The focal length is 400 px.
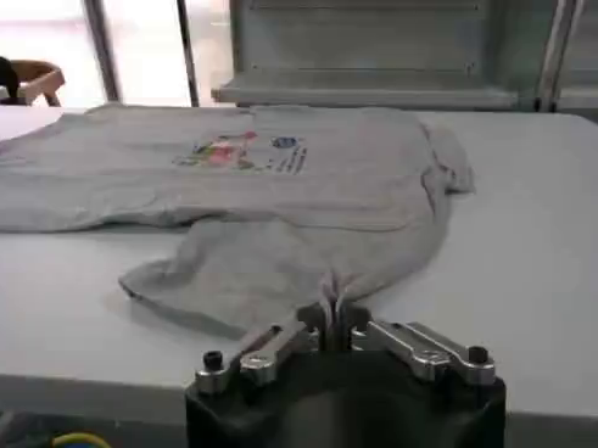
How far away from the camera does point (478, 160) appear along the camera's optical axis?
457 millimetres

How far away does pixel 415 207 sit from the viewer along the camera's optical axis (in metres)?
0.341

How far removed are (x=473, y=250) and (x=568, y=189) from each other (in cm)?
17.5

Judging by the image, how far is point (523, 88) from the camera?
3.727 feet

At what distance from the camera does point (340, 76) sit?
1398mm

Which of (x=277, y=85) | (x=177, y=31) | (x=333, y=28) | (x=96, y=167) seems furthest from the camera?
(x=177, y=31)

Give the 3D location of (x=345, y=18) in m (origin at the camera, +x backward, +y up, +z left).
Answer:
(-1.433, 0.727, -0.165)

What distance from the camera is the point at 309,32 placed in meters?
1.472

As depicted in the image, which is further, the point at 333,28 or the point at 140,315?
the point at 333,28

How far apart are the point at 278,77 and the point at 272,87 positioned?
0.503 ft

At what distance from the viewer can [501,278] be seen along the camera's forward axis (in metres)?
0.254

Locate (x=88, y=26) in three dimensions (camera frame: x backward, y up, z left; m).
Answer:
(-1.832, 0.868, 0.924)

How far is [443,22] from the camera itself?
4.560ft

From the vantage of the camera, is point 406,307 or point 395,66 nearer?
point 406,307

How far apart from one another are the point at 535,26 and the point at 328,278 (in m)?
1.468

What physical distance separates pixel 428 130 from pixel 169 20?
62.24 inches

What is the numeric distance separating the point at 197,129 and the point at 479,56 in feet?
4.059

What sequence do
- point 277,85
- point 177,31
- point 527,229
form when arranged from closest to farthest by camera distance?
point 527,229
point 277,85
point 177,31

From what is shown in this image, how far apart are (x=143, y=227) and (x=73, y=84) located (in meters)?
2.023

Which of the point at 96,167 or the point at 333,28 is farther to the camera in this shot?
the point at 333,28

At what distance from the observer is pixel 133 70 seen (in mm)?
1889

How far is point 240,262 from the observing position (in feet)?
0.874

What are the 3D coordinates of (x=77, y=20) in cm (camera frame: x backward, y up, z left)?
(-185.5, 90.5, 98.3)
